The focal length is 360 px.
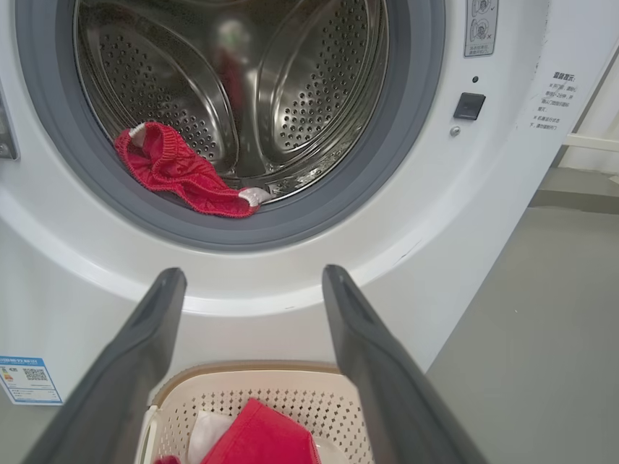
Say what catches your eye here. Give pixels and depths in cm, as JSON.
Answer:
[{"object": "washing machine", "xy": [79, 277], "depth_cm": 32.4}, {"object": "cream basket", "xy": [194, 402], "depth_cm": 43.6}]

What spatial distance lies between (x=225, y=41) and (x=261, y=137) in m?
0.167

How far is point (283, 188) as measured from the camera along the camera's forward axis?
395 millimetres

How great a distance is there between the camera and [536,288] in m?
0.909

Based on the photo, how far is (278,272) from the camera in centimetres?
38.9

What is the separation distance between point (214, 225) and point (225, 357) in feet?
0.596

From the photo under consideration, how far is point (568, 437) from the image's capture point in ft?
1.972

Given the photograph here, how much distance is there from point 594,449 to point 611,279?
0.546m

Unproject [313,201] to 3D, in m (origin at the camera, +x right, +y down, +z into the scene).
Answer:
(0.003, -0.031, 0.365)

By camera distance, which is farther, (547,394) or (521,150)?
(547,394)

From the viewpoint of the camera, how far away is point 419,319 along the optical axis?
448 mm

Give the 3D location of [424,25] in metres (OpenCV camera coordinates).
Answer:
(0.084, -0.152, 0.268)

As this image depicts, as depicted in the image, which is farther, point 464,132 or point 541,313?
point 541,313

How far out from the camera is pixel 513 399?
64.3 centimetres

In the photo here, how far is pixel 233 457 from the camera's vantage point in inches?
16.14

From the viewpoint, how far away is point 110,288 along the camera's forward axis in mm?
342

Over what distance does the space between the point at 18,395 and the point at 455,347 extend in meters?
0.724

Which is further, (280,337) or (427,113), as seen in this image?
(280,337)
